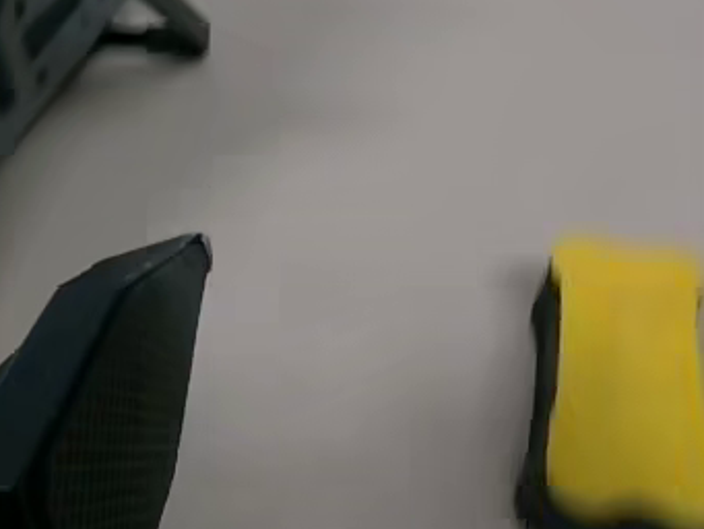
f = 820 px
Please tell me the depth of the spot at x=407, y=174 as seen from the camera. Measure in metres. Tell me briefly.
Maybe 0.261 m.
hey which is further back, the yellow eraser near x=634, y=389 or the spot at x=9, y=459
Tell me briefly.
the yellow eraser near x=634, y=389
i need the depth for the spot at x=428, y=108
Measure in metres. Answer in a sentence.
I'd say 0.289 m.
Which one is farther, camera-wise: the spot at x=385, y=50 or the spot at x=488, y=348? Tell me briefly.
The spot at x=385, y=50, by depth.
